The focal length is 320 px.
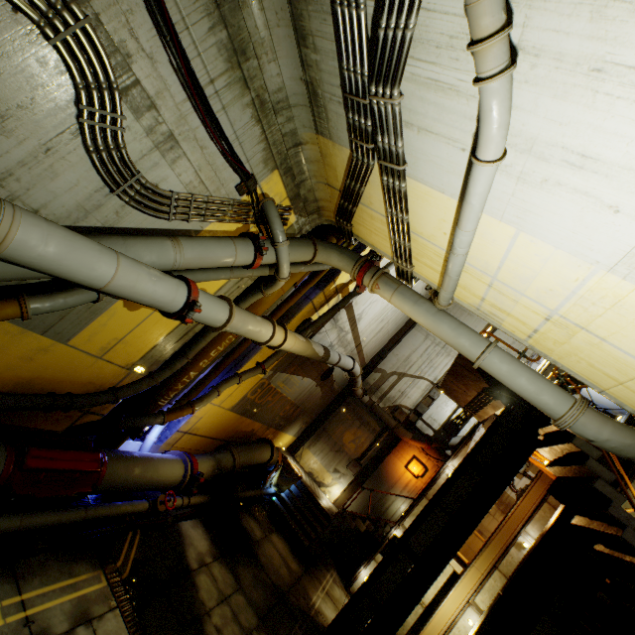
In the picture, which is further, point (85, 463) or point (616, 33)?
point (85, 463)

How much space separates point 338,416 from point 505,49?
1642cm

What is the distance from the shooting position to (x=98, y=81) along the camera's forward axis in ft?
11.0

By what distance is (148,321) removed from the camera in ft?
18.8

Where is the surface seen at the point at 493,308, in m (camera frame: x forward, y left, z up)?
(5.18, -2.87, 0.15)

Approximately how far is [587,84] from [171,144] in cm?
445

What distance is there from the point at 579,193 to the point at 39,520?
754 centimetres

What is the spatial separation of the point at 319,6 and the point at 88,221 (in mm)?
3787

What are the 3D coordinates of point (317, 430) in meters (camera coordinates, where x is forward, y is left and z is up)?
(17.02, -0.03, -6.04)

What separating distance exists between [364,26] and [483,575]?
15.2 m

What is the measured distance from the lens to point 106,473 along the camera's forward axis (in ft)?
18.1

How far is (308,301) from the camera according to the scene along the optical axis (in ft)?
30.8

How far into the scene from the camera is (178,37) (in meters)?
3.58

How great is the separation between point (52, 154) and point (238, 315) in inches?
122

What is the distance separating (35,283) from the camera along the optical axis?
162 inches

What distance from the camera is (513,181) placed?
3363 millimetres

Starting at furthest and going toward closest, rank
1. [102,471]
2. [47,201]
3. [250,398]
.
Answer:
[250,398] → [102,471] → [47,201]

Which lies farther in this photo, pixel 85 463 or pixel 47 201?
pixel 85 463

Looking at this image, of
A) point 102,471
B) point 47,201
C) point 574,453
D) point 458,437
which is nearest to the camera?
point 47,201

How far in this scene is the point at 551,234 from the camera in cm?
349

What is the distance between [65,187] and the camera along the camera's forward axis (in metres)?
3.75

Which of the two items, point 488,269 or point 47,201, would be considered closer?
point 47,201

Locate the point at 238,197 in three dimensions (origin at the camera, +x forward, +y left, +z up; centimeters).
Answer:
(550, 137, 207)
